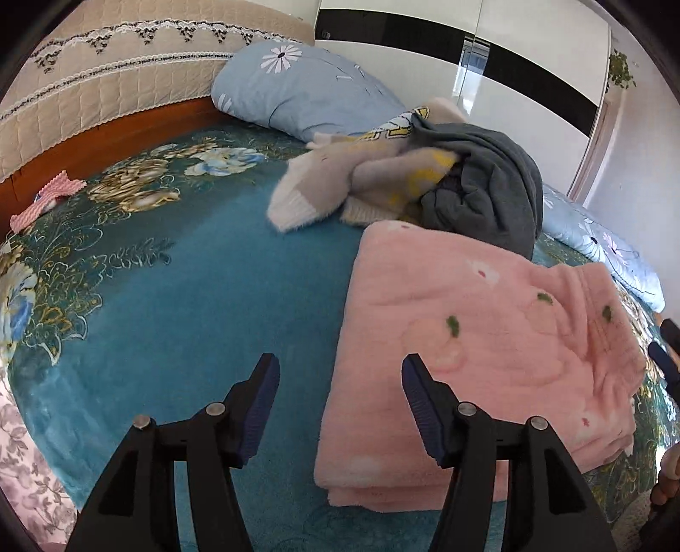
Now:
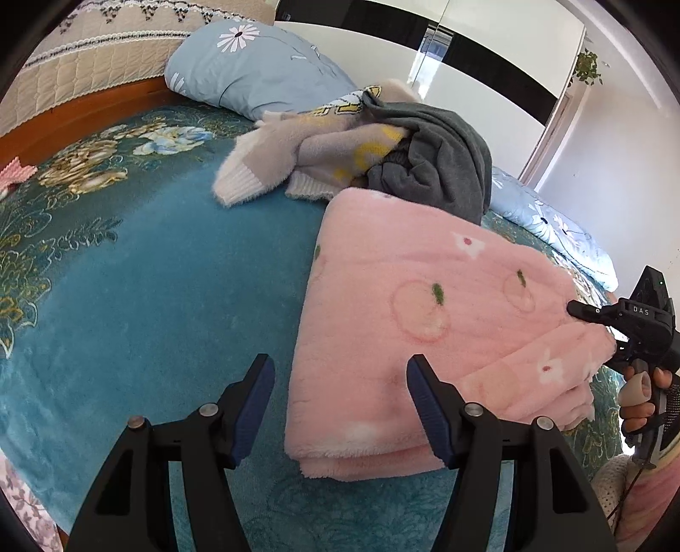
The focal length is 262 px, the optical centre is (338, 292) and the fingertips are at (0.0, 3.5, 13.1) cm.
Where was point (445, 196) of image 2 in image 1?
[499, 225]
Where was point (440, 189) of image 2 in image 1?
[493, 218]
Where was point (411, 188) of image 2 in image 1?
[464, 217]
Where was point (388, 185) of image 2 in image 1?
[442, 214]
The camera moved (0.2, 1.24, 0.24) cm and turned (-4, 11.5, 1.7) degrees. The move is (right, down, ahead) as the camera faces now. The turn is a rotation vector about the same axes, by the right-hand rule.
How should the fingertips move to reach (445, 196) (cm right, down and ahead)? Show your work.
In image 1: (499, 225)
Lens distortion: significant, but it mostly cancels in the depth
Without the rotation = (499, 225) rotated by (4, -11.5, -1.7) degrees = (434, 209)
Parallax in y = 209 − 196 = 13 px
Pixels from centre = 209 − 292 = -83 px
Depth = (focal length × move down − pixels from centre × move ahead) ÷ parallax = (262 × 1.24 − (-83) × 0.24) ÷ 13 = (324.88 − (-19.92)) ÷ 13 = 344.8 ÷ 13 = 26.5 cm
Right of the camera ≈ 12.1 cm
Down from the camera ≈ -10.9 cm
Offset = (right, down, depth) − fingertips = (12.1, -10.9, 26.5) − (0.0, 3.5, 13.1) = (12.1, -14.4, 13.4) cm
If I closed now, would that point be between the fingertips? no
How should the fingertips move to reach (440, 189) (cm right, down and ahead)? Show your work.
In image 1: (493, 218)
Lens distortion: too large to triangulate
Estimated depth ≈ 26.5 cm
Right of the camera ≈ 11.6 cm
Down from the camera ≈ -11.8 cm
Offset = (right, down, depth) − fingertips = (11.6, -11.8, 26.5) − (0.0, 3.5, 13.1) = (11.6, -15.3, 13.4) cm
If I closed now, would that point be between the fingertips? no
